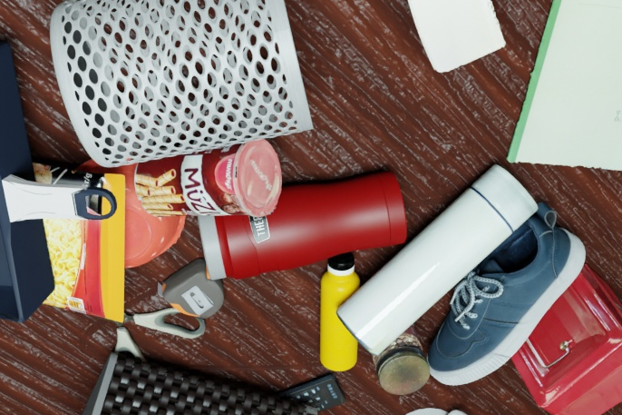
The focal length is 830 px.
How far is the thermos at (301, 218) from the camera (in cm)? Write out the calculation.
Opposite edges: (203, 245), (404, 204)
Actual size across the view ≈ 20.9 cm
Apparent size = √((404 − 203)² + (245 − 204)²) = 205 px
Distance from the camera = focal length × actual size / apparent size = 830 × 20.9 / 205 = 84.6 cm
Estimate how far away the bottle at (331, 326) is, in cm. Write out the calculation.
Opposite edges: (339, 254), (339, 371)
Actual size across the view ≈ 13.1 cm
Apparent size = 371 − 254 = 117 px
Distance from the camera = focal length × actual size / apparent size = 830 × 13.1 / 117 = 92.9 cm
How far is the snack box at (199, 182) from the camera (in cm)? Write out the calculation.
Opposite edges: (134, 178), (281, 178)
Actual size across the view ≈ 13.7 cm
Apparent size = 281 − 134 = 147 px
Distance from the camera = focal length × actual size / apparent size = 830 × 13.7 / 147 = 77.4 cm
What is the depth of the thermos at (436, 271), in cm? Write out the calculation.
Opposite edges: (354, 336), (519, 183)
Actual size across the view ≈ 23.4 cm
Apparent size = √((519 − 354)² + (336 − 183)²) = 225 px
Distance from the camera = focal length × actual size / apparent size = 830 × 23.4 / 225 = 86.3 cm
